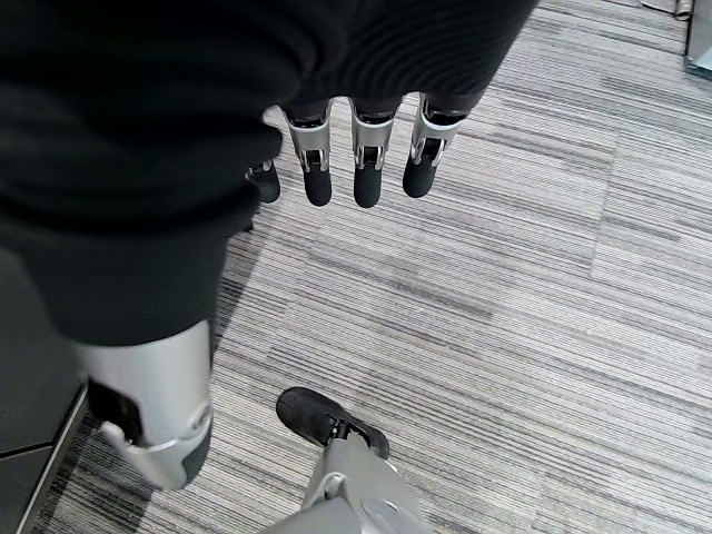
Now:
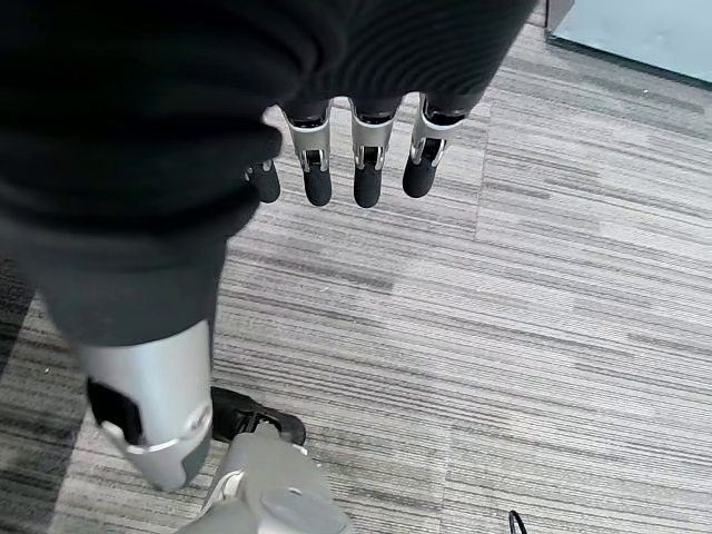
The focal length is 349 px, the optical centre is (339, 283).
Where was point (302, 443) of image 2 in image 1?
[386, 459]
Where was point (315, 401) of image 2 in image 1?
[401, 420]
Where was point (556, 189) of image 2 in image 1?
[688, 232]
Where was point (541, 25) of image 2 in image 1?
[678, 52]
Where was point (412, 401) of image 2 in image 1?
[502, 439]
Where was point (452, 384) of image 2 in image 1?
[549, 428]
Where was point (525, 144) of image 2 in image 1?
[655, 179]
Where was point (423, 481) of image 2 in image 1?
[506, 523]
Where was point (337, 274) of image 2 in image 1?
[433, 296]
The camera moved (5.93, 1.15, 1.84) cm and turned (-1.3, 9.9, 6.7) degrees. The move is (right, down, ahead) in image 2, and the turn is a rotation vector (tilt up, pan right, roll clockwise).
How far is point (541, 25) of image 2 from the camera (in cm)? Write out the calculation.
In image 1: (678, 52)
Lens distortion: too large to triangulate
Estimated depth ≈ 72.1 cm
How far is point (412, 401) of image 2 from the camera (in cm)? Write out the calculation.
In image 1: (502, 439)
Lens distortion: small
Without the rotation = (502, 439) rotated by (1.3, -9.9, -6.7) degrees = (447, 405)
Shift in x = 447 - 412 = 35 px
Pixels from centre = 447 - 339 = 108 px
Depth = (focal length · move right - pixels from centre · move ahead) / shift = (349 · 5.93 - 108 · 1.84) / 35 = (2069.57 - 198.72) / 35 = 1870.85 / 35 = 53.5 cm
